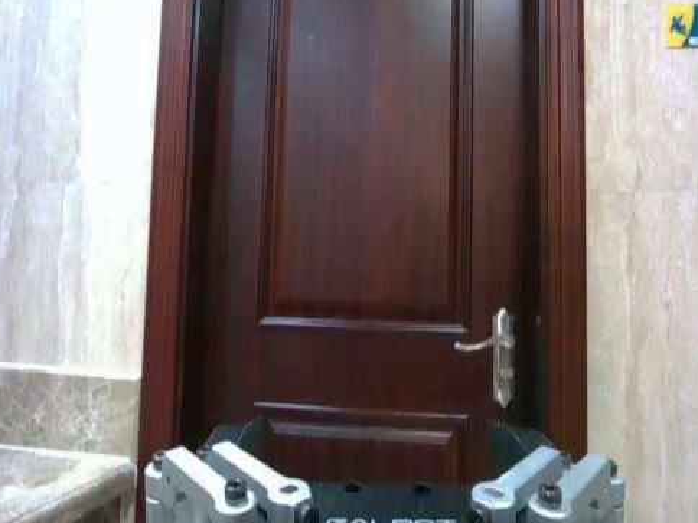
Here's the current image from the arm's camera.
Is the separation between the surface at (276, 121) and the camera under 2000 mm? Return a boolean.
true
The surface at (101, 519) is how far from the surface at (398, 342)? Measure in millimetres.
The estimated distance from the surface at (101, 519) to the surface at (398, 342) is 606 mm.
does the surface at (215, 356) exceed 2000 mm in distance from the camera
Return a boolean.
false
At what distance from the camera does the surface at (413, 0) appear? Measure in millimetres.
Seen from the camera, the surface at (413, 0) lies at a depth of 1054 mm.
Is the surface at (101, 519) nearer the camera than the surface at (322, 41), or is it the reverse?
Comparing the surface at (101, 519) with the surface at (322, 41), the nearer to the camera is the surface at (101, 519).
